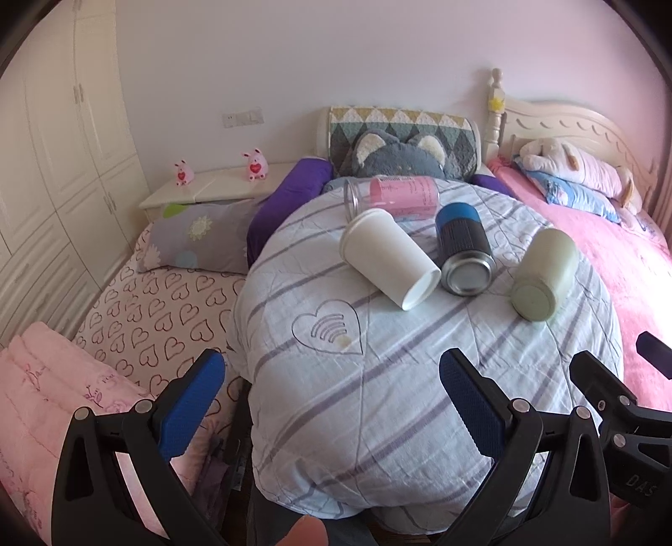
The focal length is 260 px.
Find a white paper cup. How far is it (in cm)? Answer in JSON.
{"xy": [374, 245], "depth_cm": 24.9}
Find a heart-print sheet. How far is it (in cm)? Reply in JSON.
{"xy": [152, 321], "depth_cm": 81.0}
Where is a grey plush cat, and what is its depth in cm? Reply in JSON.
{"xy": [379, 152], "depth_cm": 92.9}
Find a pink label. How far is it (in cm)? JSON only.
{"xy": [409, 198], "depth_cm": 34.2}
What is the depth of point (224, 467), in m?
0.463
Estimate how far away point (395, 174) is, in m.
0.916
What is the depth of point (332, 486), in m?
0.175
